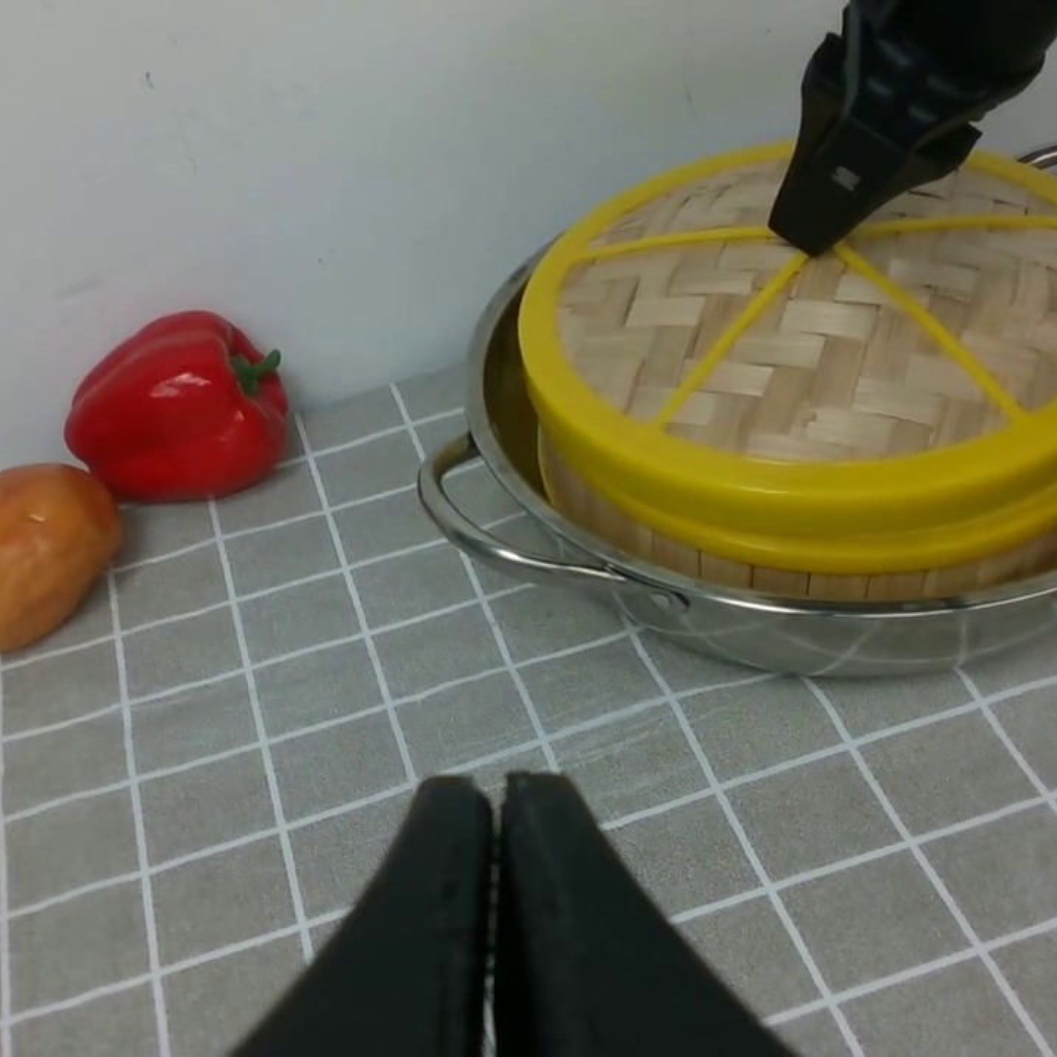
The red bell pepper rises 71 millimeters from the counter.
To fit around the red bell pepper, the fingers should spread 89 millimeters.
